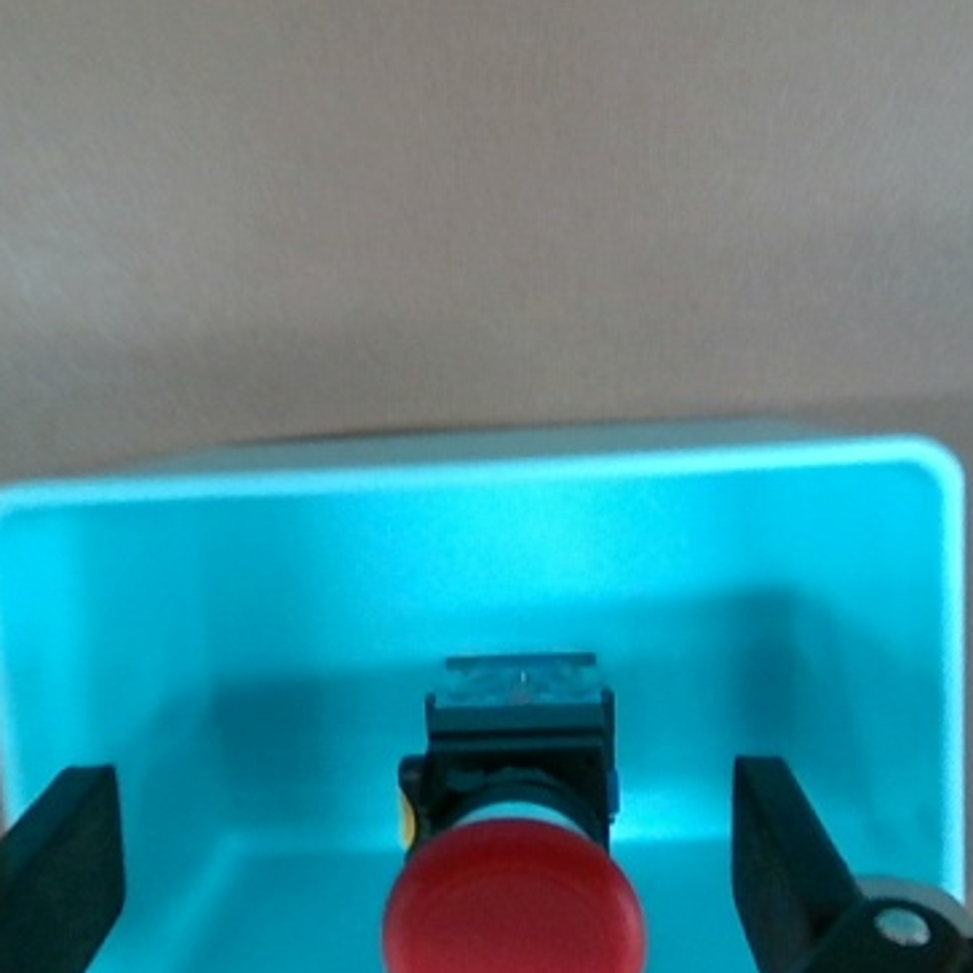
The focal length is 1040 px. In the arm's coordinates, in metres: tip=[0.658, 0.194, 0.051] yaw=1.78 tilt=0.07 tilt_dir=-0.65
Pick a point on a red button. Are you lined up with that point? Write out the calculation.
Red button: at (517, 918)
Where the gripper would land: (432, 785)
Error right in the image ≈ 0.015 m
Error up in the image ≈ -0.006 m
Image right, in the arm's axes = (cos(yaw), sin(yaw)) = (cos(1.78), sin(1.78)) = (-0.208, 0.978)
Image up, in the arm's axes = (-sin(yaw), cos(yaw)) = (-0.978, -0.208)
Move = error right · image right + error up · image up = 0.015 · (-0.208, 0.978) + (-0.006) · (-0.978, -0.208) = (0.003, 0.016) m
Goal = tip + move = (0.658, 0.194) + (0.003, 0.016) = (0.661, 0.210) m
Distance to move = √(0.003² + 0.016²) = 0.016 m
Lined up (within 0.02 m)? 0.016 < 0.02, so yes
